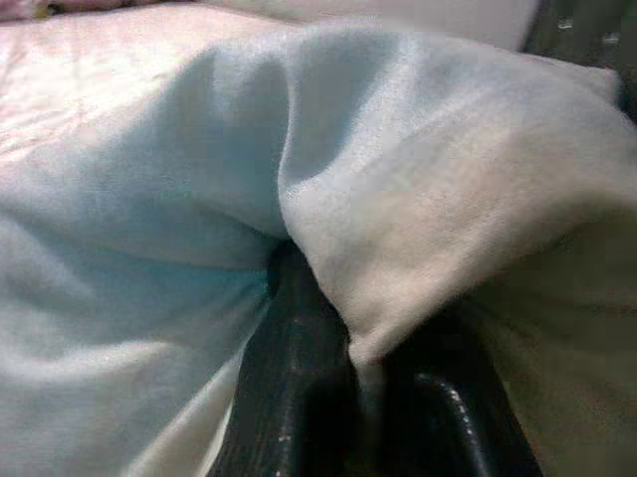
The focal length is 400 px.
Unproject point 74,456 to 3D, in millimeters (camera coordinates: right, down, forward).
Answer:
(-47, 43, 79)

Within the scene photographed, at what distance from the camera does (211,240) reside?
9.0 cm

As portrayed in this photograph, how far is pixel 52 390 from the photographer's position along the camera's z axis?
0.082m

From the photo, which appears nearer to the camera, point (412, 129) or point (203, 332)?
point (412, 129)

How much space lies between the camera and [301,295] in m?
0.065

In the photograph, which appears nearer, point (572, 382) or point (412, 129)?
point (412, 129)

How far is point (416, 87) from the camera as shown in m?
0.062

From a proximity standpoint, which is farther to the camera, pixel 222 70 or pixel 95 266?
pixel 95 266

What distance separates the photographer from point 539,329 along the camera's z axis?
0.081 metres

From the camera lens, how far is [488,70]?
0.206 ft

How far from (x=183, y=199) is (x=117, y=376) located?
0.129 ft

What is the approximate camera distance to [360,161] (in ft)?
0.204

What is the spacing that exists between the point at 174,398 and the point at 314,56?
7.2 cm

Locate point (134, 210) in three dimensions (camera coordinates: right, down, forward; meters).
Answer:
(-0.039, -0.005, 0.086)

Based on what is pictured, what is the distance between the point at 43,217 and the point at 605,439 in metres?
0.125

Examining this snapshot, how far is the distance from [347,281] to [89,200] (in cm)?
6.0

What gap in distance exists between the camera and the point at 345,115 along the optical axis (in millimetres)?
66

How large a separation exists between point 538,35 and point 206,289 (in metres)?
0.969

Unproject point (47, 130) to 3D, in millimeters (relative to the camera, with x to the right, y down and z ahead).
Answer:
(-334, -130, 500)

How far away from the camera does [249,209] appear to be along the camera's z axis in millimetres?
81
